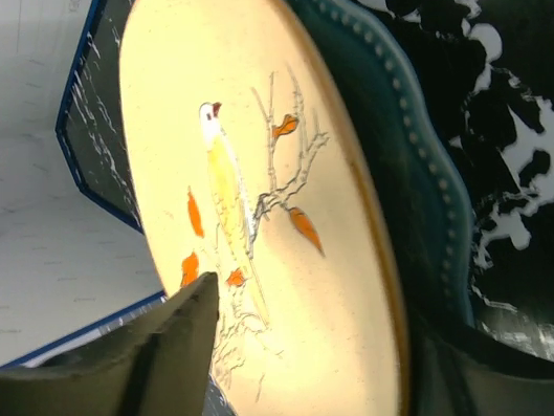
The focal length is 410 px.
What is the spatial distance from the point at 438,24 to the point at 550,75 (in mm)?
33

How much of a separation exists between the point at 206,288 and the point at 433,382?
7.3 cm

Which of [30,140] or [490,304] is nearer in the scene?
[490,304]

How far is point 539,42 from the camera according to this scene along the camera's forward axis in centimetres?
9.7

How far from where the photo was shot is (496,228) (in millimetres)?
119

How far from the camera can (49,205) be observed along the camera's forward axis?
45.3 cm

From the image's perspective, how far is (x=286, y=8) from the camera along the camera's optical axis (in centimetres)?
10.6

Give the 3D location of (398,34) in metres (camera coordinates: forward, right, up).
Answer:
(0.124, 0.037, 0.053)

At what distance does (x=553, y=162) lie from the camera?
10.2cm

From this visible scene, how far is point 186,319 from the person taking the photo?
106mm

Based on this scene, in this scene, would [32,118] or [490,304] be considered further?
[32,118]

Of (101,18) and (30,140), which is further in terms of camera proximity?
(30,140)

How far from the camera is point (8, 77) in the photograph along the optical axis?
328 mm

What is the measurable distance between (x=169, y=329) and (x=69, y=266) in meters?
0.269

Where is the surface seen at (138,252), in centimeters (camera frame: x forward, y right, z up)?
(33.5, -11.1, -3.6)

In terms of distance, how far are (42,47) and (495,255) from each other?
1.068 ft

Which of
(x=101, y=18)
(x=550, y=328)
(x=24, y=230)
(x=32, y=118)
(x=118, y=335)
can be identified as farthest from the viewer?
(x=32, y=118)

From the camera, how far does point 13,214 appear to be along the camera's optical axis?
43.5 cm

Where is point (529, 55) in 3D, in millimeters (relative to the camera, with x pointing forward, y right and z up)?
(99, 62, 38)

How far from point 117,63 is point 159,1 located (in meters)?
0.158

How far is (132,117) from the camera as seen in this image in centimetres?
21.6

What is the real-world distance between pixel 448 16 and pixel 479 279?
80 mm

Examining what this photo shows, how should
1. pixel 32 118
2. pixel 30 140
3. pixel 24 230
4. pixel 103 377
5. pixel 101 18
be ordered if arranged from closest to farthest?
pixel 103 377
pixel 101 18
pixel 24 230
pixel 32 118
pixel 30 140
